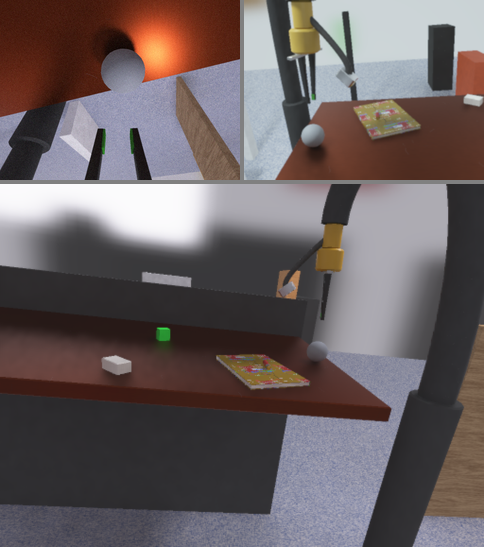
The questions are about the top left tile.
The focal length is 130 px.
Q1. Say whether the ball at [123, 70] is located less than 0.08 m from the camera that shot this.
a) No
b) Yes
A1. a) No

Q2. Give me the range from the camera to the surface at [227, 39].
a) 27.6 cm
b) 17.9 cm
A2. b) 17.9 cm

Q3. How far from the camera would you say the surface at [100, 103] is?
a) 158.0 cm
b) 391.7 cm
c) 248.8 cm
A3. a) 158.0 cm

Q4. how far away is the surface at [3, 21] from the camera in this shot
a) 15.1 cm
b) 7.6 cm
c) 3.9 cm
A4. a) 15.1 cm

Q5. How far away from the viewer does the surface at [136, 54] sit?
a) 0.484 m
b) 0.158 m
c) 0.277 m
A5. b) 0.158 m

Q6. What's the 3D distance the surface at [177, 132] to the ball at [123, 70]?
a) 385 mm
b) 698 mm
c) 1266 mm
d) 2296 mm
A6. d) 2296 mm

